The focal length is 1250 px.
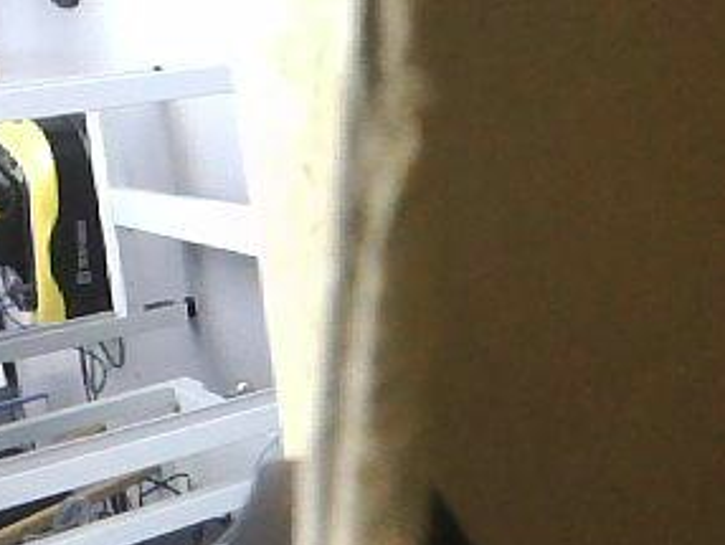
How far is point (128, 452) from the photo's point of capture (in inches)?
91.95

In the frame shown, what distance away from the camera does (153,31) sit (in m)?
3.19

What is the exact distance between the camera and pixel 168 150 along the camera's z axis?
333.4 centimetres

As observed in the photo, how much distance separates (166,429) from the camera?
2.44 metres

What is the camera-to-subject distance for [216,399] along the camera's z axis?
10.813 ft

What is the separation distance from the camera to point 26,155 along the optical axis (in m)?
3.62

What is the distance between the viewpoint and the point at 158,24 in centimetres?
315.0

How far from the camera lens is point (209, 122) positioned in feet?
10.11

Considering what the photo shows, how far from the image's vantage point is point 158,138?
11.055ft
